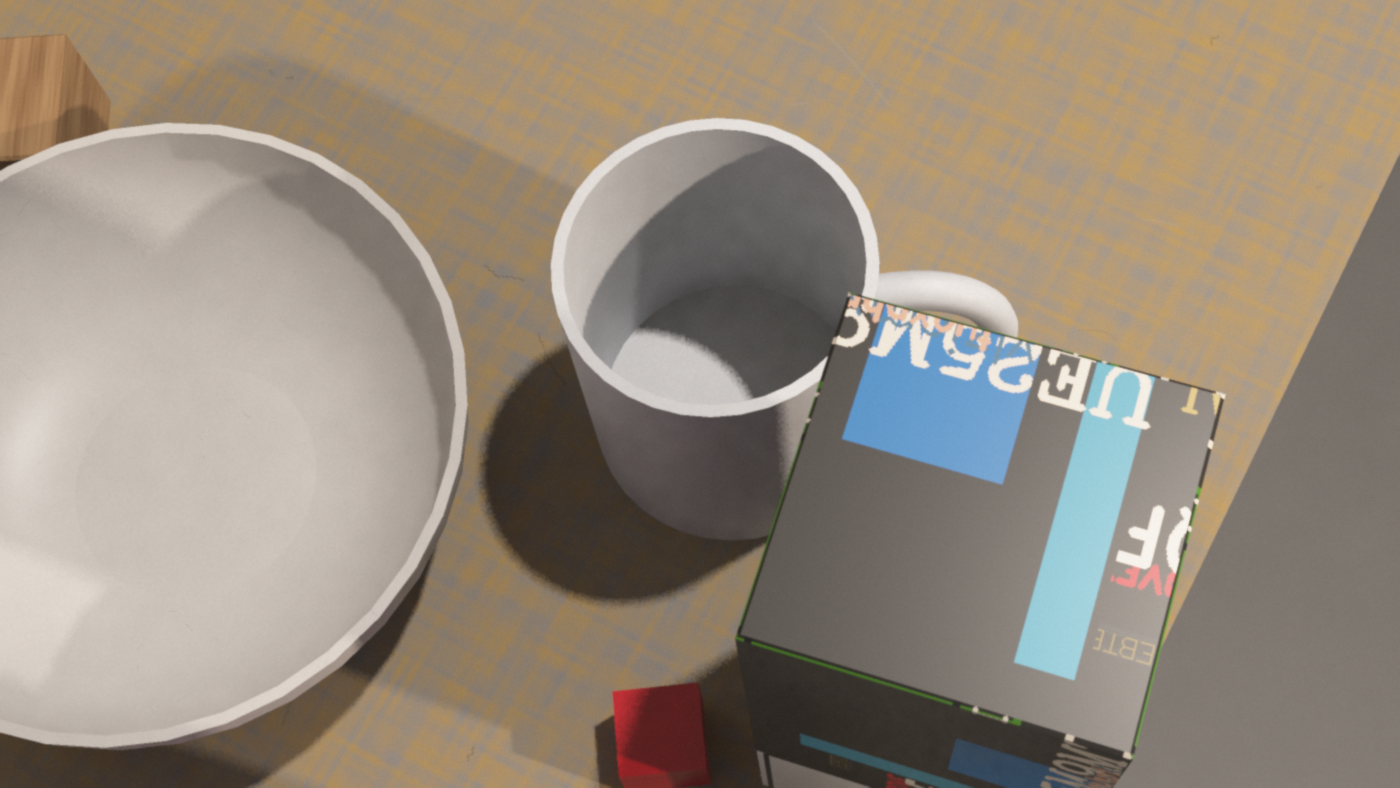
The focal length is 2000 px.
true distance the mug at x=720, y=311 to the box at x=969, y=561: 0.240m
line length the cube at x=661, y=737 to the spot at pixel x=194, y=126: 0.212m
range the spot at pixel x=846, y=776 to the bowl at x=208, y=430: 0.236m
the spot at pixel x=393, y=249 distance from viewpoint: 0.551m
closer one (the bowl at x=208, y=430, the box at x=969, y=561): the box
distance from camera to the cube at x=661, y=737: 0.516m
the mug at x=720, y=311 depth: 0.580m
